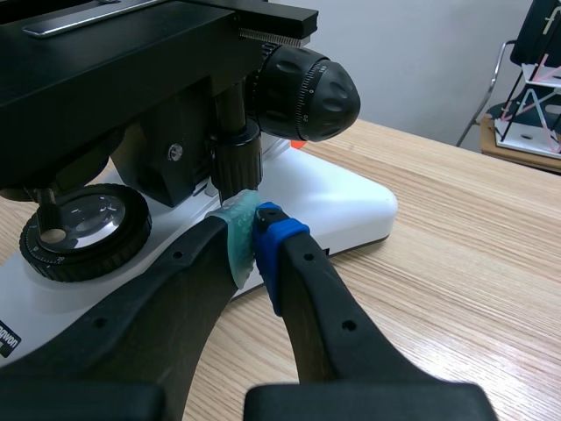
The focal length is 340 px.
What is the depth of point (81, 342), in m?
0.060
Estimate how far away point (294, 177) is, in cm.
26.0
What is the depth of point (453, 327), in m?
0.233
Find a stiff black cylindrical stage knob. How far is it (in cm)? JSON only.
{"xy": [302, 96], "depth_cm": 18.7}
